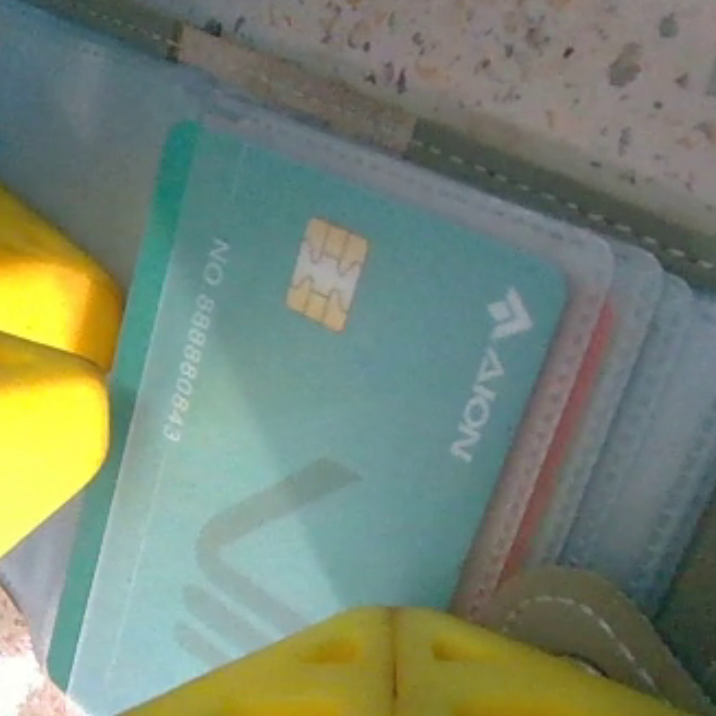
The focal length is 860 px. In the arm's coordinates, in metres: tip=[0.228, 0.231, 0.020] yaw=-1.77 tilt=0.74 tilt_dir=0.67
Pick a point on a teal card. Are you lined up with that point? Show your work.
Teal card: pixel (340, 436)
Spot straight below the gripper: (457, 620)
Offset right in the image ~ -0.007 m
Offset up in the image ~ 0.023 m
Image right, in the arm's axes = (cos(yaw), sin(yaw)) = (cos(-1.77), sin(-1.77)) = (-0.198, -0.980)
Image up, in the arm's axes = (-sin(yaw), cos(yaw)) = (0.980, -0.198)
Move = offset right * image right + offset up * image up = -0.007 * (-0.198, -0.980) + 0.023 * (0.980, -0.198) = (0.024, 0.002) m
New position = tip + move = (0.228, 0.231) + (0.024, 0.002) = (0.252, 0.233) m
Length of the move = sqrt(0.024**2 + 0.002**2) = 0.024 m
Lined up (within 0.02 m)? 0.024 >= 0.02, so no
